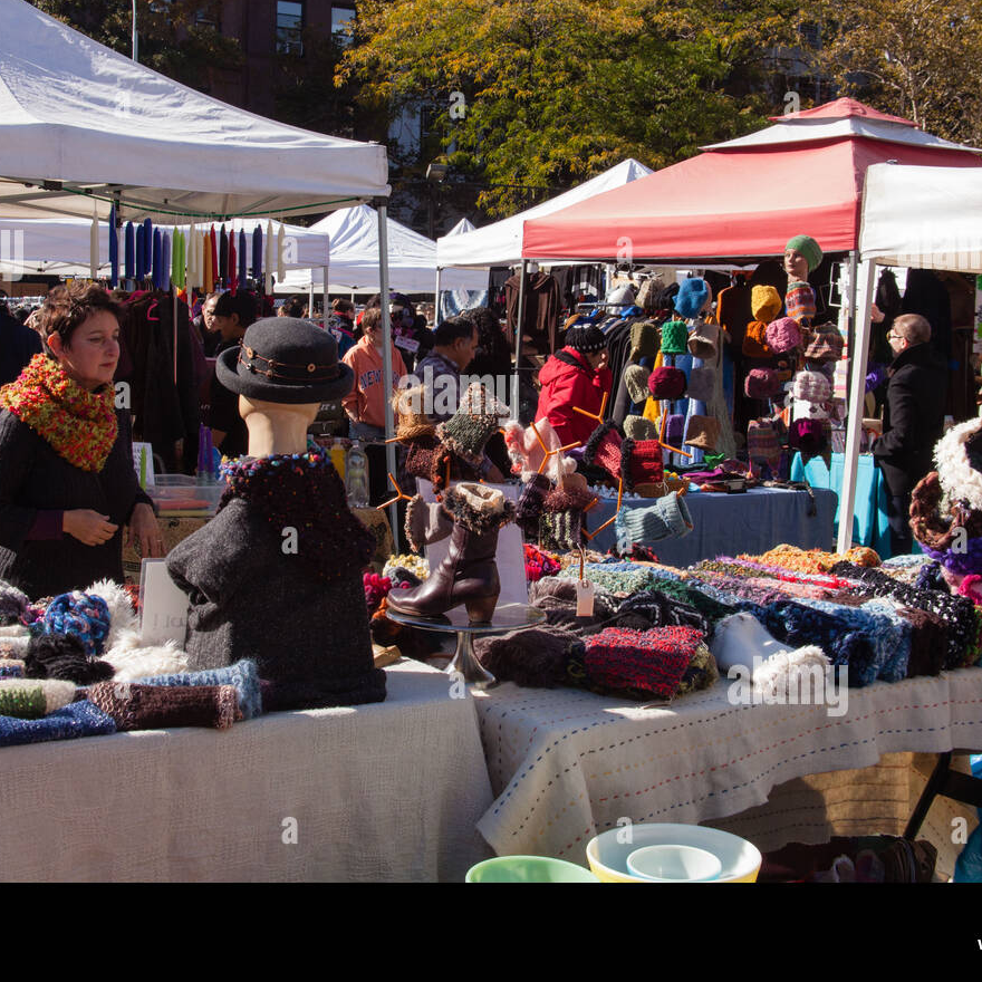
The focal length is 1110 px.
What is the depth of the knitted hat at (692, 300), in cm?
733.6
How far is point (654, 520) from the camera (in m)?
3.408
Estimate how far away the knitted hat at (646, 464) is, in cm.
345.5
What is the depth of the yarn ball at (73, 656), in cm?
226.2
